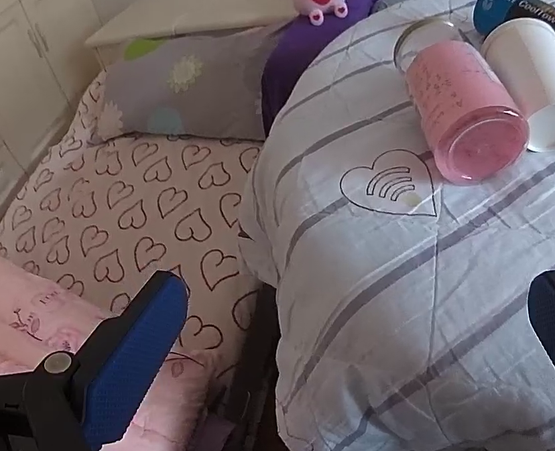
* **camera depth of the pink cup:** 22.6 centimeters
* **the white paper cup depth estimate:** 23.6 centimeters
* **the striped cloth at [499, 271] camera range:** 21.8 centimeters
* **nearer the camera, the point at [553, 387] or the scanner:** not found
